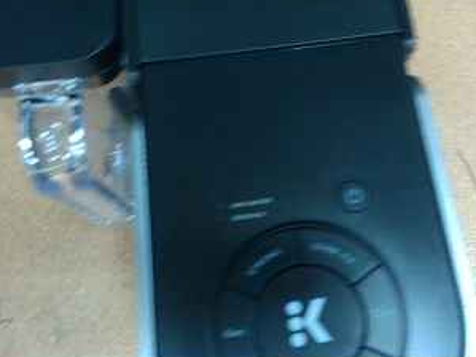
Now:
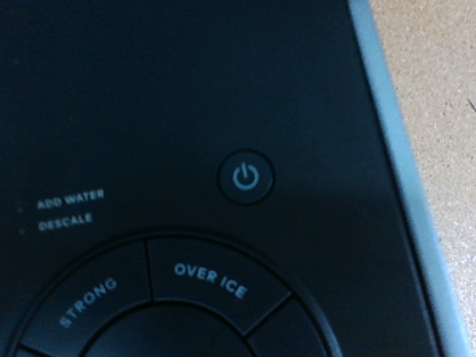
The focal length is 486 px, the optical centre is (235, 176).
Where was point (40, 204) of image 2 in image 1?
[233, 205]
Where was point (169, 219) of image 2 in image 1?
[308, 218]
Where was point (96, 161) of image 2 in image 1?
[264, 182]
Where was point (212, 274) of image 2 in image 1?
[334, 250]
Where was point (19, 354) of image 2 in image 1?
[226, 290]
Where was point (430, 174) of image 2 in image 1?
hidden
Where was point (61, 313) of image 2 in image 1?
[248, 267]
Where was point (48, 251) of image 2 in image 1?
[238, 232]
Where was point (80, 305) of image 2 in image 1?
[259, 263]
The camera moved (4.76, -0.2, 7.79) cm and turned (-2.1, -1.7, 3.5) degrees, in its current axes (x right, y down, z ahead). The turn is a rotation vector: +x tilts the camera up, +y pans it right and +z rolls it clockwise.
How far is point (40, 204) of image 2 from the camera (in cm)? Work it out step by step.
Match in image 1: (233, 205)
Lens distortion: small
Without the rotation = (233, 205) rotated by (2.1, 1.7, -3.5) degrees = (249, 187)
Shift in x = 249 - 40 = 209 px
Pixels from centre = 249 - 235 = 14 px
Depth = (focal length * move right - pixels from centre * move ahead) / shift = (486 * 4.76 - 14 * 7.79) / 209 = (2313.36 - 109.06) / 209 = 2204.3 / 209 = 10.5 cm
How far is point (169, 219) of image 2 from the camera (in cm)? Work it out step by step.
Match in image 1: (308, 218)
Lens distortion: small
Without the rotation = (308, 218) rotated by (2.1, 1.7, -3.5) degrees = (325, 195)
Shift in x = 325 - 169 = 156 px
Pixels from centre = 325 - 235 = 90 px
Depth = (focal length * move right - pixels from centre * move ahead) / shift = (486 * 4.76 - 90 * 7.79) / 156 = (2313.36 - 701.1) / 156 = 1612.26 / 156 = 10.3 cm
